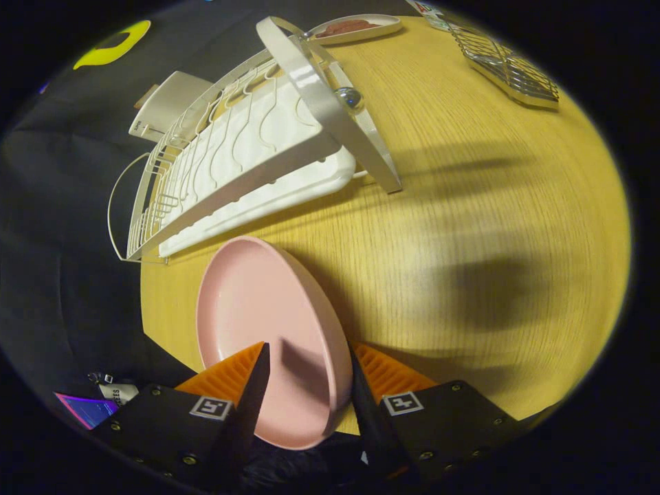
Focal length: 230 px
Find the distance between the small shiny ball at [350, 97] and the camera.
The depth is 7.5 centimetres.
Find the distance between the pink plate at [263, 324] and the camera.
The depth is 17.1 centimetres.
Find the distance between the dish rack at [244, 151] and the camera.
The depth is 23.9 centimetres.
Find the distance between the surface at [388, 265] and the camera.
The depth is 13.8 centimetres.
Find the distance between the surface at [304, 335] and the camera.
The depth is 14.3 centimetres.
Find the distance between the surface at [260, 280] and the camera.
The depth is 17.5 centimetres.
